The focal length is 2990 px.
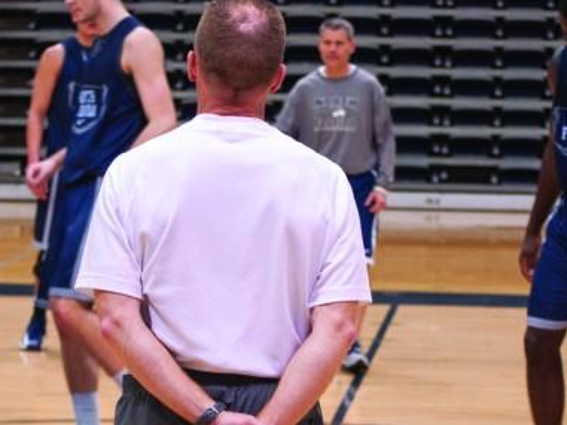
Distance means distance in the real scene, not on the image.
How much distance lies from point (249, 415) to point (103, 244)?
1.13ft

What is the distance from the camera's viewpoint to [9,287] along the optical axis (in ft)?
60.2

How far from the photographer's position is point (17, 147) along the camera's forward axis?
2689 cm

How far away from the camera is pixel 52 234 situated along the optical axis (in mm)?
9923

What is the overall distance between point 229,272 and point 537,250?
506 centimetres

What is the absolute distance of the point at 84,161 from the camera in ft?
32.4

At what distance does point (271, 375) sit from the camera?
4551 mm

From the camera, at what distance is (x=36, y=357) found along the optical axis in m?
14.3

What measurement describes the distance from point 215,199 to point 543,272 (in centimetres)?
471

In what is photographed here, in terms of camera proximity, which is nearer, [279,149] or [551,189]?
[279,149]

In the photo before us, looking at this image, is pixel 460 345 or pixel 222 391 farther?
pixel 460 345

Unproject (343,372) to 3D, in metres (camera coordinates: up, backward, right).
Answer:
(-0.74, -13.85, 0.28)

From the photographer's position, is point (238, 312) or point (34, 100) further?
point (34, 100)

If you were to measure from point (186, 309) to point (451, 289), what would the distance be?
1422 cm

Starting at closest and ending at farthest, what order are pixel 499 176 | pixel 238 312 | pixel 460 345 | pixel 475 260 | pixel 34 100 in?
pixel 238 312, pixel 34 100, pixel 460 345, pixel 475 260, pixel 499 176

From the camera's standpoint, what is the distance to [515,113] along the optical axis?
87.0ft

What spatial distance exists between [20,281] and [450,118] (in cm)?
849

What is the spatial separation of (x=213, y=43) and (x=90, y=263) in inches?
15.6

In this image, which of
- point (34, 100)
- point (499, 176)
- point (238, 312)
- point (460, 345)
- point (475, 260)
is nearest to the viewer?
point (238, 312)

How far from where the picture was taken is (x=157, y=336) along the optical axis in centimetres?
458

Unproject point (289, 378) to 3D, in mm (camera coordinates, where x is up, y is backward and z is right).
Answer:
(-249, -4494, 9)

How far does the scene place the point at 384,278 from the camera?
19.5m

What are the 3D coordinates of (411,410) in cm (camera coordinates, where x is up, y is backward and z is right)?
(-81, -1223, 52)
